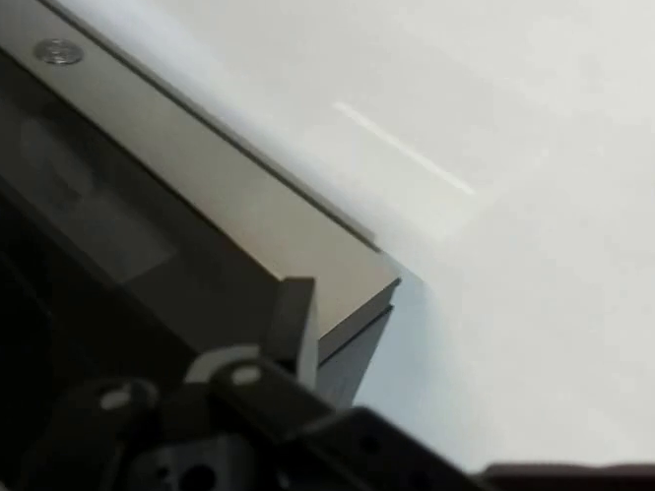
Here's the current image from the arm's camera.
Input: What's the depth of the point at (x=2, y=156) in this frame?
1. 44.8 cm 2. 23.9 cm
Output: 1.
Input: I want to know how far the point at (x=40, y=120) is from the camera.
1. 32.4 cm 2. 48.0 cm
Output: 2.
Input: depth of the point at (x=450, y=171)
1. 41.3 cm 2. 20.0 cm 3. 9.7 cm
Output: 1.
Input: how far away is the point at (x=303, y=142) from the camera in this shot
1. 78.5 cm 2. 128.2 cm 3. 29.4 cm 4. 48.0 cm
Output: 4.
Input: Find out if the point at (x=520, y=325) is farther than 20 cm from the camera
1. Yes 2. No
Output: 1.
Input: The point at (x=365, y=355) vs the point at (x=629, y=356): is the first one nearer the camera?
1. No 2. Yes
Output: 1.
